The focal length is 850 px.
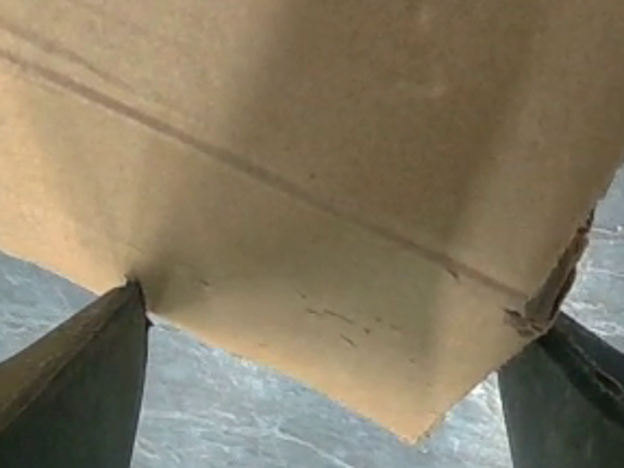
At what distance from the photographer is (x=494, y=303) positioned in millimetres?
111

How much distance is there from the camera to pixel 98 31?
0.107m

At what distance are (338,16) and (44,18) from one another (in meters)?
0.041

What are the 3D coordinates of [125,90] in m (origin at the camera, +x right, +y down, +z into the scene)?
(-0.025, -0.019, 0.112)

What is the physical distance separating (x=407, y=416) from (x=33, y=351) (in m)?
0.058

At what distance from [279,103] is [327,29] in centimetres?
1.3

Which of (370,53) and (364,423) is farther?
(364,423)

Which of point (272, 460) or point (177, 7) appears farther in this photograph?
point (272, 460)

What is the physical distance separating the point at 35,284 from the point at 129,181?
188 millimetres

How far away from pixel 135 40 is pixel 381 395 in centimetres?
6.5

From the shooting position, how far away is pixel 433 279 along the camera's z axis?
0.366 ft

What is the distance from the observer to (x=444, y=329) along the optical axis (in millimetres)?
118

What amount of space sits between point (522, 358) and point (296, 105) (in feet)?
0.180

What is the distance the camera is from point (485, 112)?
9.2 cm

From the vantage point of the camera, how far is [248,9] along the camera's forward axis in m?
0.096

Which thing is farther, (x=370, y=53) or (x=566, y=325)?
(x=566, y=325)

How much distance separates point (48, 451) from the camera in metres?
0.099

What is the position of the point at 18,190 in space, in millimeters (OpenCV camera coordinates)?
(-47, -7, 138)

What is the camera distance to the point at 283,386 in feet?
0.923

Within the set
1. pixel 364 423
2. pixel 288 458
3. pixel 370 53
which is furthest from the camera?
pixel 288 458

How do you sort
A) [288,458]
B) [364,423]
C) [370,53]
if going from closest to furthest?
[370,53] → [364,423] → [288,458]

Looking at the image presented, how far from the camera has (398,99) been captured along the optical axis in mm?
96

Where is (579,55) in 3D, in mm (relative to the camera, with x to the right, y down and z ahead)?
(27, -18, 84)
